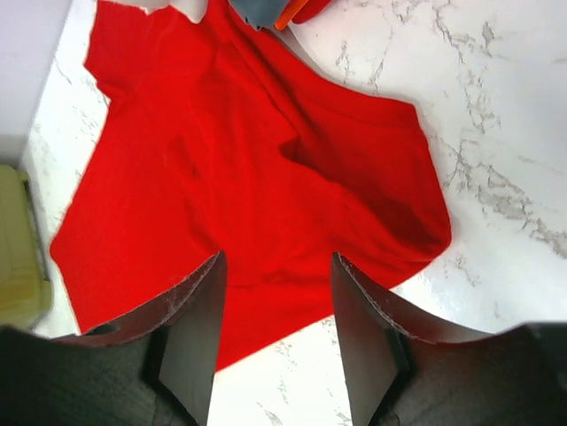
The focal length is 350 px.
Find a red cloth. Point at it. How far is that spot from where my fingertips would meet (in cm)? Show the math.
Where the fingertips would meet: pixel (277, 262), depth ≈ 14.9 cm
Red cloth: pixel (229, 150), depth ≈ 31.2 cm
Ahead = object depth - fingertip depth = 31.2 - 14.9 = 16.3 cm
Right of the fingertips ≈ -4.6 cm
Down from the fingertips ≈ -7.8 cm
Distance = √(ahead² + right² + down²) = √(16.3² + (-4.6)² + (-7.8)²) = 18.6 cm
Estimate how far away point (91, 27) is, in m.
0.517
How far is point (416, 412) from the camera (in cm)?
6.0
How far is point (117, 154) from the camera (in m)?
0.470
